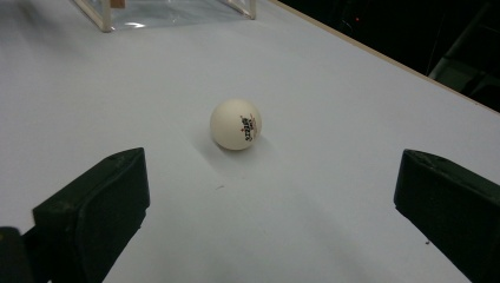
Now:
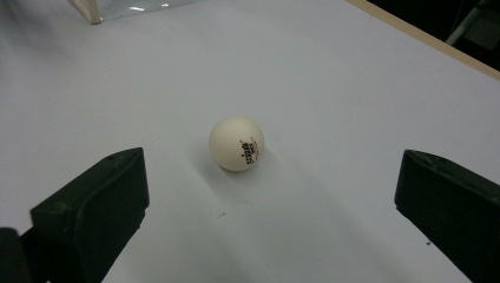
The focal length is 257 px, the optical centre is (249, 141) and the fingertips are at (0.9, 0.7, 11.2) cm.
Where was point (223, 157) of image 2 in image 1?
[222, 135]
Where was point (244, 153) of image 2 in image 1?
[244, 128]
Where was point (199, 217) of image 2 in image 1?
[198, 187]
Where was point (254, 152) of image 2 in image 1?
[252, 129]
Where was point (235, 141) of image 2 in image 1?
[236, 117]
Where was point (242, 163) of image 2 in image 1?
[240, 140]
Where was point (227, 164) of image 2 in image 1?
[225, 143]
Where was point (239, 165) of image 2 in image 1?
[237, 143]
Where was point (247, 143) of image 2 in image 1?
[246, 118]
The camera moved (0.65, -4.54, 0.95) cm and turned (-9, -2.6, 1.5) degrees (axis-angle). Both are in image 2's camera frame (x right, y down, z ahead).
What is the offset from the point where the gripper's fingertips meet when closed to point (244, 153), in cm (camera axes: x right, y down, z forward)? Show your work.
Match in image 1: (244, 128)
Lens distortion: small
Without the rotation = (244, 128) rotated by (9, 2.6, -1.5) degrees = (255, 87)
Disparity in y = 87 - 153 = -66 px
Pixels from centre = 87 - 141 = -54 px
Depth = (focal length · move down - pixels from centre · move ahead) / disparity = (257 · (-4.54) - (-54) · 0.95) / (-66) = (-1166.78 - (-51.3)) / (-66) = -1115.48 / (-66) = 16.9 cm
Right of the camera = (x - centre x) · depth / focal length = (244 - 249) · 16.9 / 257 = -0.3 cm
Down from the camera = (y - centre y) · depth / focal length = (153 - 141) · 16.9 / 257 = 0.8 cm
From the fingertips = (right, down, depth) - fingertips = (-0.3, 0.8, 16.9) - (0.9, 0.7, 11.2) = (-1.2, 0.1, 5.7) cm
If I closed now, would that point be between the fingertips? no
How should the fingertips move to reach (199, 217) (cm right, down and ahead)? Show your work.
Match in image 1: (198, 187)
Lens distortion: small
Without the rotation = (198, 187) rotated by (9, 2.6, -1.5) degrees = (211, 147)
Disparity in y = 147 - 217 = -70 px
Pixels from centre = 147 - 141 = 6 px
Depth = (focal length · move down - pixels from centre · move ahead) / disparity = (257 · (-4.54) - 6 · 0.95) / (-70) = (-1166.78 - 5.7) / (-70) = -1172.48 / (-70) = 16.7 cm
Right of the camera = (x - centre x) · depth / focal length = (199 - 249) · 16.7 / 257 = -3.2 cm
Down from the camera = (y - centre y) · depth / focal length = (217 - 141) · 16.7 / 257 = 4.9 cm
From the fingertips = (right, down, depth) - fingertips = (-3.2, 4.9, 16.7) - (0.9, 0.7, 11.2) = (-4.1, 4.2, 5.5) cm
If I closed now, would that point be between the fingertips? no
